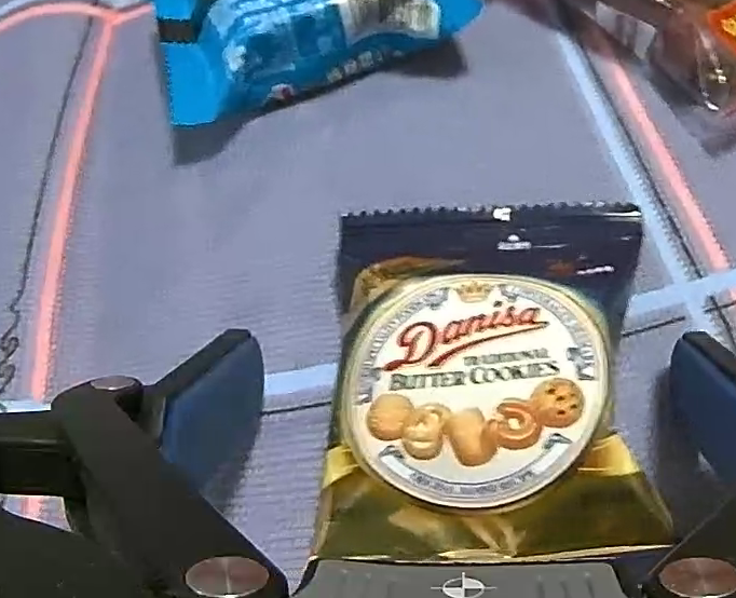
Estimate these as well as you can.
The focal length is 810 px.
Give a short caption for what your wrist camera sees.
Gripper poised over a snack packet
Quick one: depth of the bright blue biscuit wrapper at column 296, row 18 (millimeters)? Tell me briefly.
The camera is 208mm from the bright blue biscuit wrapper at column 296, row 18.
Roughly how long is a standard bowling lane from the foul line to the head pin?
It is about 18 metres, or 60 feet, long.
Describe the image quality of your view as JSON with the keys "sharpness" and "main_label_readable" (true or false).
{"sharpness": "slightly soft", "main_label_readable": true}
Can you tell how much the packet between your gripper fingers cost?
No, I can't tell its price from the photo.
